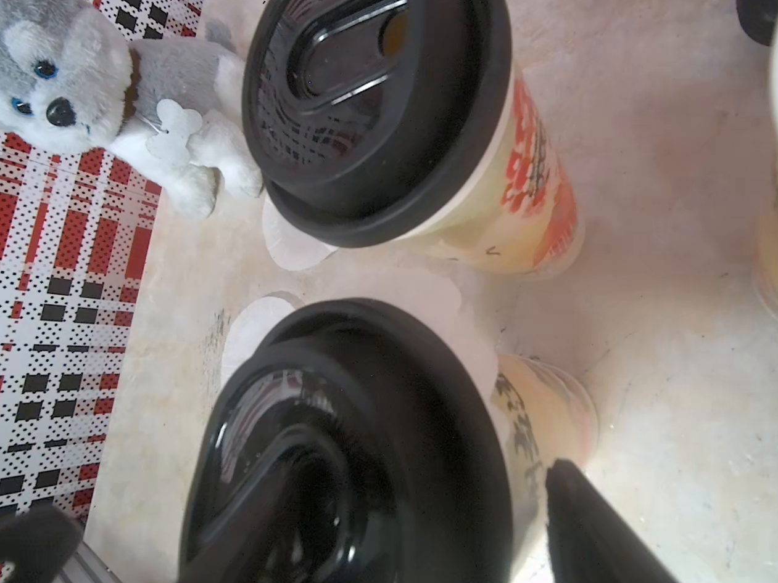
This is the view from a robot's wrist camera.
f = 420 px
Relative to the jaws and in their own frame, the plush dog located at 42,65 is 27.4cm to the left, 7.4cm up and 26.1cm forward.
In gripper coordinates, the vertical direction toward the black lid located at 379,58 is up.
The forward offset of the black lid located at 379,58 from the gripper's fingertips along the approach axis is 4.9cm.
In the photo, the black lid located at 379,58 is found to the left of the gripper.
